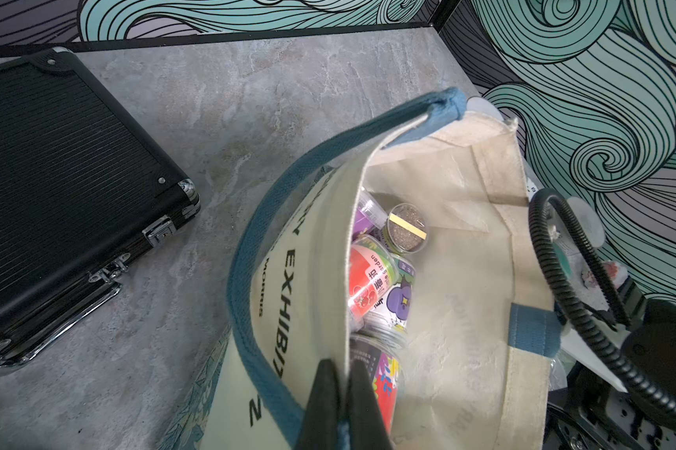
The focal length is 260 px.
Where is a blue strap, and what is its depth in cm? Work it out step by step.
Location: (533, 325)
Edges: (530, 351), (539, 308)
Span in the image = √((539 - 530)² + (351 - 308)²) = 44 px
Actual span ≈ 4.2 cm
Depth = focal length · actual span / span in the image = 260 · 4.2 / 44 = 24.8 cm
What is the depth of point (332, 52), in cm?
51.6
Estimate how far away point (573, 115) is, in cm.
57.0
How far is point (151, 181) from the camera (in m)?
0.261
